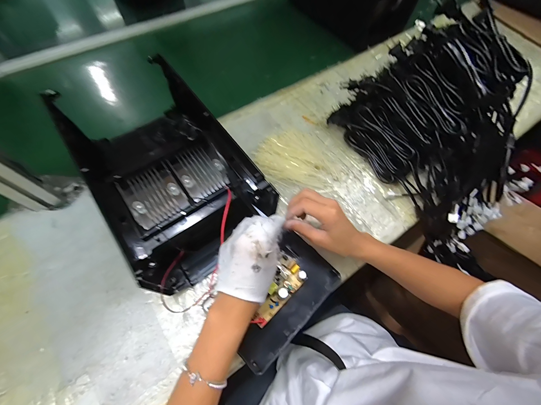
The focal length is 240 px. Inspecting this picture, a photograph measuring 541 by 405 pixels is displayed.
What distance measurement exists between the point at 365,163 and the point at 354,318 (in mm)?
339

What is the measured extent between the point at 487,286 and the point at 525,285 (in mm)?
675

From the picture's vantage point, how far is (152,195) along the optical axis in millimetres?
315

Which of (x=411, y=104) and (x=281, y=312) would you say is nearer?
(x=281, y=312)

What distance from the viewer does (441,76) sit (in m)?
0.433

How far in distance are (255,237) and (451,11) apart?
50.9 centimetres

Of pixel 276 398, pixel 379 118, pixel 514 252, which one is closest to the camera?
pixel 276 398

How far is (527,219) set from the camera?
71.0 centimetres

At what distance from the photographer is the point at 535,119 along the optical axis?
0.631 m

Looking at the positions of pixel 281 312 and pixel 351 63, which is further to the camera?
pixel 351 63

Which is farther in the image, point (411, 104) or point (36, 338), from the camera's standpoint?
point (411, 104)

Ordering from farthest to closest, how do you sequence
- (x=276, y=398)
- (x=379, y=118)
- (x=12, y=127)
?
(x=12, y=127) > (x=379, y=118) > (x=276, y=398)

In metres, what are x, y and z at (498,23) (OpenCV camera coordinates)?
(0.738, -0.580, 0.772)

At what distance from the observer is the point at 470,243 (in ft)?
2.697

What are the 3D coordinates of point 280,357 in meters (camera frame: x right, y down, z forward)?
(0.022, 0.334, 0.514)

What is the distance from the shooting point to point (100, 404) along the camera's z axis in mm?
310

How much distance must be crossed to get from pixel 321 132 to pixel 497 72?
0.974ft

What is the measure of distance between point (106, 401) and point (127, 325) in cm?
8.8

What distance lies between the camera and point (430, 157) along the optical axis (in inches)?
18.31

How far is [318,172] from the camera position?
475 mm

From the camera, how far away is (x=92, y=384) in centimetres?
31.7

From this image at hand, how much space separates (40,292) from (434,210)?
0.693 m

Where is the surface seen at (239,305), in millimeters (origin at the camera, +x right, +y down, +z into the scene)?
(-38, 127, 294)
